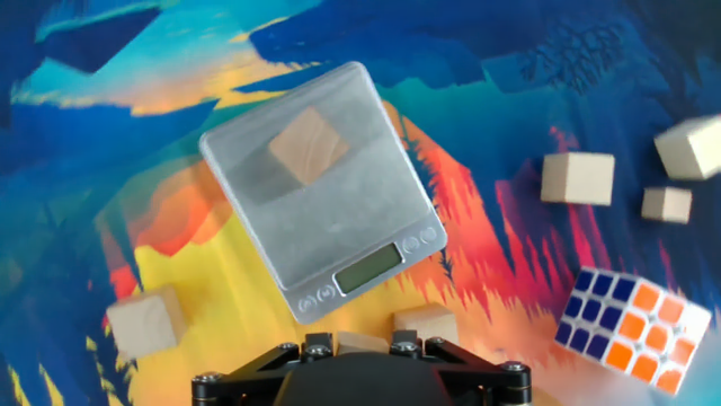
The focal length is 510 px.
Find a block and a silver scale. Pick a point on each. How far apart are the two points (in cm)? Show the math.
Block: at (632, 326), depth: about 29.0 cm
Silver scale: at (341, 230), depth: about 30.3 cm
Gap in the image plane: about 17.4 cm
Depth gap = 30.3 - 29.0 = 1.3 cm
Total distance = sqrt(gap in the image plane^2 + depth gap^2) = sqrt(17.4^2 + 1.3^2) = 17.4 cm
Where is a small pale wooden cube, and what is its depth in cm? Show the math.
Pixel: (147, 319)
Edge pixels: (138, 294), (156, 351)
Span in the image = sqrt((156 - 138)^2 + (351 - 294)^2) = 60 px
True span: about 3.2 cm
Distance = focal length * true span / span in the image = 510 * 3.2 / 60 = 27.2 cm
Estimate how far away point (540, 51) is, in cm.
33.1
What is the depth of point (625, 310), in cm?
28.9
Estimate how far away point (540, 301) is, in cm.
34.0
